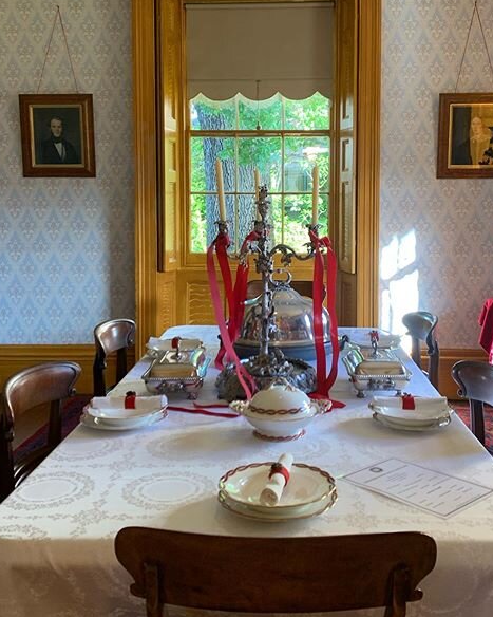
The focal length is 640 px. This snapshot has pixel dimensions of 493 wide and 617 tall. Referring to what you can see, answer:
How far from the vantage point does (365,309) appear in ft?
15.1

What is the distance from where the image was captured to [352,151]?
4.47m

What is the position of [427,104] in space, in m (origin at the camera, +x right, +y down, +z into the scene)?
(1.30, -1.48, 4.49)

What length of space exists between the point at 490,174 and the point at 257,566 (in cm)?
414

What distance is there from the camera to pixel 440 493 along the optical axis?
1394mm

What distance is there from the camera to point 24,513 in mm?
1337

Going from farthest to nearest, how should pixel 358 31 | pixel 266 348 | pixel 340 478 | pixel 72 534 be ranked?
1. pixel 358 31
2. pixel 266 348
3. pixel 340 478
4. pixel 72 534

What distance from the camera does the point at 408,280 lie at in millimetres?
4666

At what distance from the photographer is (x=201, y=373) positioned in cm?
224

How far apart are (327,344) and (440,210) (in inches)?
101

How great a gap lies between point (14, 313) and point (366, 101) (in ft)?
10.0

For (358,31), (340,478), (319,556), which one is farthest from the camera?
(358,31)

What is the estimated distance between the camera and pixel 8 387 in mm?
1830

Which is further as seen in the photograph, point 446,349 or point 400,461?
point 446,349

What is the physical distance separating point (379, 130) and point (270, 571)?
12.9ft

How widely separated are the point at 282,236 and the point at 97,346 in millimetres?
2526

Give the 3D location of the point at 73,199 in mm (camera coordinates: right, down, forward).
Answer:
(-1293, -820, 4788)

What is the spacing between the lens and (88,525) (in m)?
1.29

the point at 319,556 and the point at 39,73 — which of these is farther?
the point at 39,73

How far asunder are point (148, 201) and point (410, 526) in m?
3.70

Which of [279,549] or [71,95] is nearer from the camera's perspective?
[279,549]

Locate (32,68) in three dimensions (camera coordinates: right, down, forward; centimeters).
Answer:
(-158, -177, 466)

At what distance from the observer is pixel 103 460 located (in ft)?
5.37
